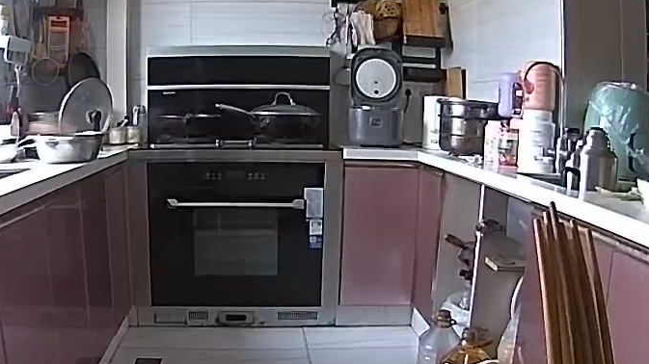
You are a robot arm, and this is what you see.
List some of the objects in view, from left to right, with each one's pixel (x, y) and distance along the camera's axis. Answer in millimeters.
- black built-in oven: [242, 241]; 2579 mm
- rice cooker: [376, 98]; 2788 mm

